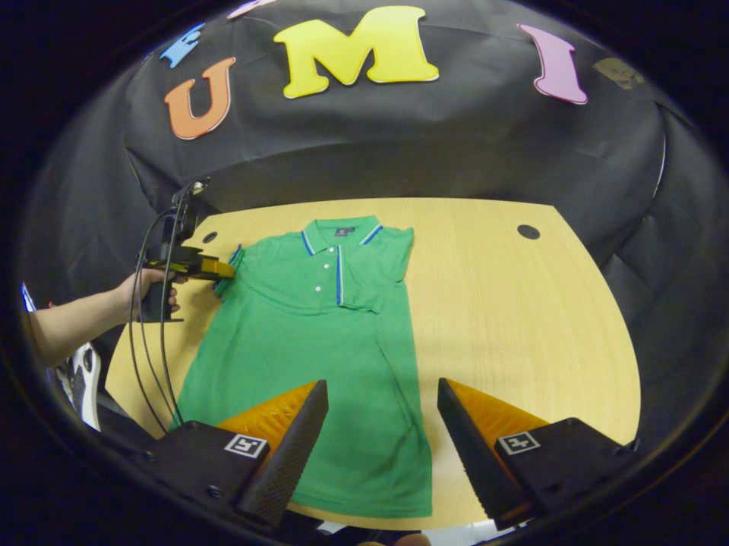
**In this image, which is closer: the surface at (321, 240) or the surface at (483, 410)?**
The surface at (483, 410)

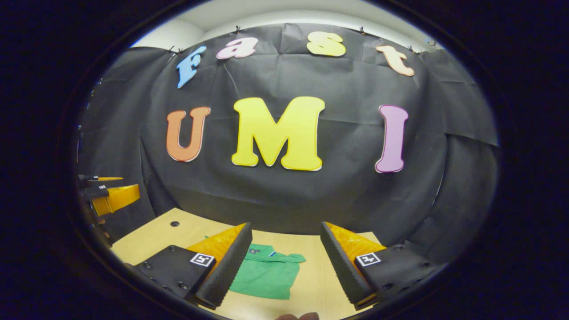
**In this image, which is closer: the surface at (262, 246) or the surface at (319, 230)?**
The surface at (262, 246)

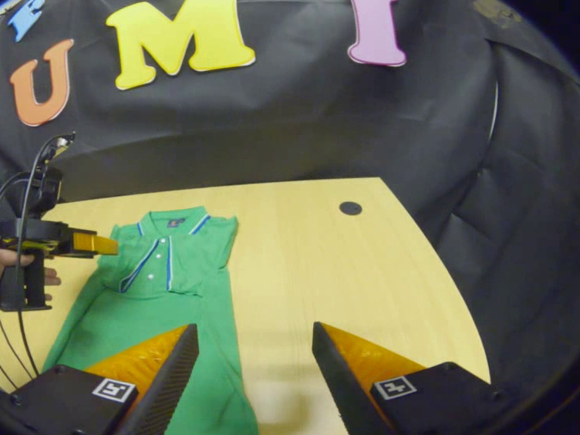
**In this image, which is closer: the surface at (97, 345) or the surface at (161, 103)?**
The surface at (97, 345)

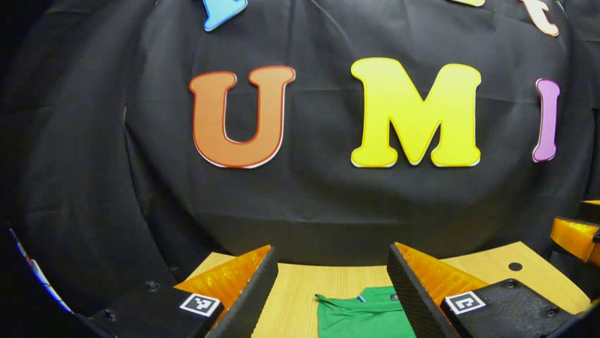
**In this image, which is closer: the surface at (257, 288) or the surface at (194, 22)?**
The surface at (257, 288)

